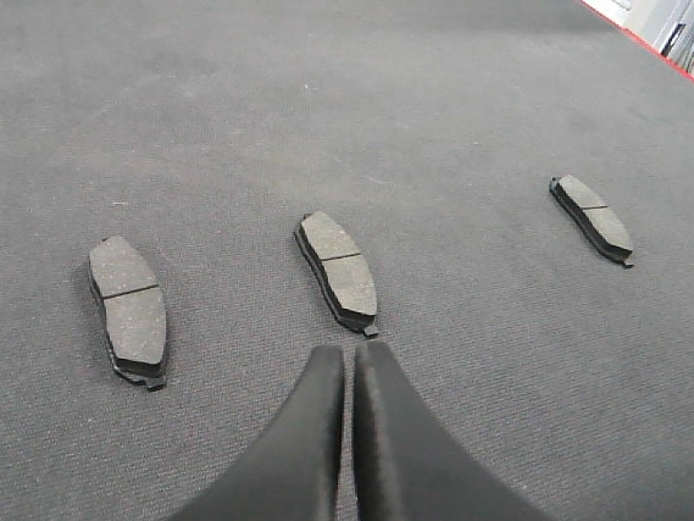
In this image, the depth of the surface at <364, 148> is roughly 541 millimeters.
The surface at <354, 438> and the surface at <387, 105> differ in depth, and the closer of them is the surface at <354, 438>.
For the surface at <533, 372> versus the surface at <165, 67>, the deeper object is the surface at <165, 67>.
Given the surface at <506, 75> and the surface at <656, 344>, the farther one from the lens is the surface at <506, 75>.
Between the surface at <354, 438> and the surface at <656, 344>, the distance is 415 millimeters.
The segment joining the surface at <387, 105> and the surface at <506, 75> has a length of 208 millimeters.
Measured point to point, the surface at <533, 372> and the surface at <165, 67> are 422 millimeters apart.
